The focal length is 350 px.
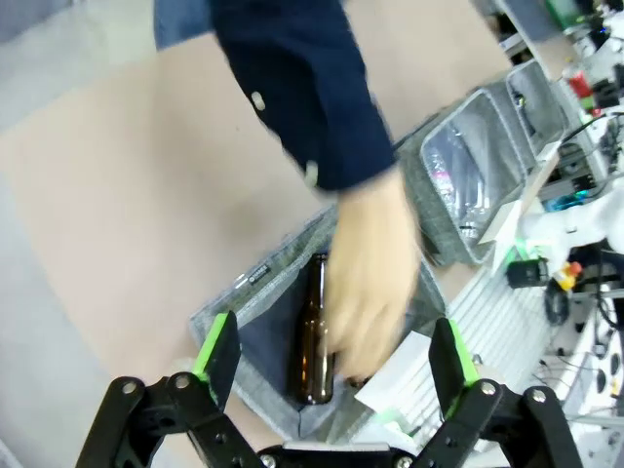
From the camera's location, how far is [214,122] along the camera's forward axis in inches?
18.56

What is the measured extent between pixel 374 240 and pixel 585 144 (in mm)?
1850

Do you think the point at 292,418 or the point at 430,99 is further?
the point at 430,99

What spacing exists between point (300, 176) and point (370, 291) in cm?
25.9

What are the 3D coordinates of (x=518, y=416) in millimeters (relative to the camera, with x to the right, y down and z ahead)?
(64, 56, 88)

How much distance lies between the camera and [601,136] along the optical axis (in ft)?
4.487

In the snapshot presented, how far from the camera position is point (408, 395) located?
27.30 inches

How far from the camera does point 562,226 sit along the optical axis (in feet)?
2.739

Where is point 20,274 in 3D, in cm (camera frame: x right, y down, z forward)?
(-105.4, 12.8, 96.6)

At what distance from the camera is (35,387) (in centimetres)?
92.8

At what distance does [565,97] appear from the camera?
1358 mm

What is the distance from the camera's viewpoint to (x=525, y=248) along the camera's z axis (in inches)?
36.88

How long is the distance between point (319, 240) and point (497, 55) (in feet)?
2.819

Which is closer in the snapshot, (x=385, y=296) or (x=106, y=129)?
(x=385, y=296)

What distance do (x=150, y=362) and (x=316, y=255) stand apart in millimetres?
258

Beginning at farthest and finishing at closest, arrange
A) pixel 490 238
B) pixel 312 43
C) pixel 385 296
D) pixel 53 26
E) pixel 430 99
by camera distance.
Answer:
pixel 53 26 > pixel 430 99 > pixel 490 238 > pixel 385 296 > pixel 312 43

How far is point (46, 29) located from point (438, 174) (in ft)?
5.789

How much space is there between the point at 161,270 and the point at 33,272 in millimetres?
997

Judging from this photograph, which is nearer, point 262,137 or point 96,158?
point 96,158

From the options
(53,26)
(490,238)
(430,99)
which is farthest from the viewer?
(53,26)

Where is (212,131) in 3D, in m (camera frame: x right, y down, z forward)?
(-0.141, -0.152, 0.468)

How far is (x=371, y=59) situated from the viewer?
0.611m

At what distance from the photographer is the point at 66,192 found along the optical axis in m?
0.376
